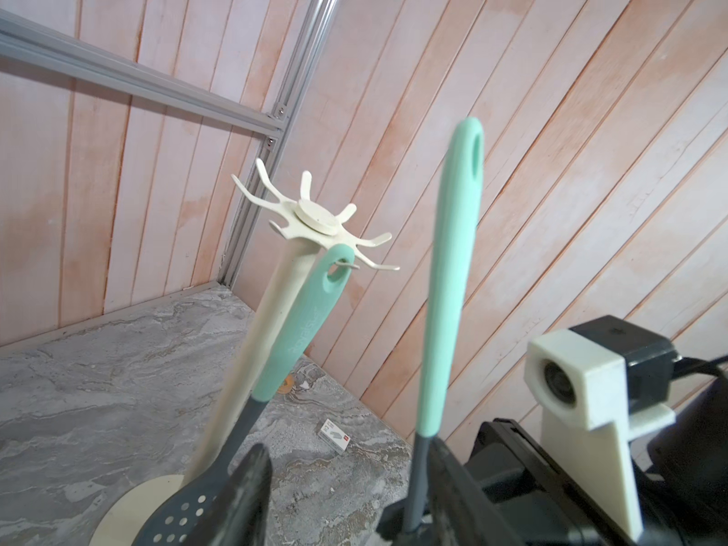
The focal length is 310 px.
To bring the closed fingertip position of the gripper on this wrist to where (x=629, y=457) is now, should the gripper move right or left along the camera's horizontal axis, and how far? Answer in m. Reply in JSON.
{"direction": "right", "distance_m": 0.122}

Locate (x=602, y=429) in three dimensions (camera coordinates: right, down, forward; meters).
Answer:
(0.107, 0.066, 0.141)

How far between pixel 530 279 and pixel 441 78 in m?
0.37

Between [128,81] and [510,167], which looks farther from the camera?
[510,167]

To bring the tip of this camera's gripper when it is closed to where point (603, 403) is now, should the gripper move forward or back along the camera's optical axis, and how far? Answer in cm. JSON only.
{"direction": "forward", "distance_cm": 3.8}

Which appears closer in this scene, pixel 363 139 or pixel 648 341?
pixel 648 341

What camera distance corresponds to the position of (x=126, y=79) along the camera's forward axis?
360 millimetres

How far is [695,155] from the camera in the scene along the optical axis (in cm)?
47.5

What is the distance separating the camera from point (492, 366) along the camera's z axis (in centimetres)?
62.0

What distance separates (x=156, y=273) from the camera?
0.58 meters

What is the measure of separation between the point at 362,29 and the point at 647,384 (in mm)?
661

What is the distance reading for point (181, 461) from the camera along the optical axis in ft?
1.30

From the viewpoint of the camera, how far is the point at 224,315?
2.128 feet

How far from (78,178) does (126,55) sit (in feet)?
0.53

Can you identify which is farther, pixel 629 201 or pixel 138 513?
pixel 629 201

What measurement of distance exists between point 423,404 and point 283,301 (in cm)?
9.3

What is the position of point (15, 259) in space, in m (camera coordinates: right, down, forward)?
(-0.449, -0.017, 0.371)

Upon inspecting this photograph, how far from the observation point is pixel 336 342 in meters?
0.72

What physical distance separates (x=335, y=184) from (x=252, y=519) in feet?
2.06

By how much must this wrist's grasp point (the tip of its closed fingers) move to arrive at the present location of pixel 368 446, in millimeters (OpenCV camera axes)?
(12, 258, 483)

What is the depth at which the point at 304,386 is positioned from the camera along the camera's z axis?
1.999ft

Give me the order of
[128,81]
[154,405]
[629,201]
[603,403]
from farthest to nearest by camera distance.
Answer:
[629,201] → [154,405] → [128,81] → [603,403]

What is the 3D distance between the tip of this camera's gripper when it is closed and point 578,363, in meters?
0.11

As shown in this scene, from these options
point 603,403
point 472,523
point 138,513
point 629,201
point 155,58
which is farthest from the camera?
point 629,201

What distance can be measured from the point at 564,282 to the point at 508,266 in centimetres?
9.3

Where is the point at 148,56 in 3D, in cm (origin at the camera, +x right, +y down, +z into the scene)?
(-28.4, -26.7, 39.4)

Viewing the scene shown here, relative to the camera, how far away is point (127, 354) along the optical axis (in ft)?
1.54
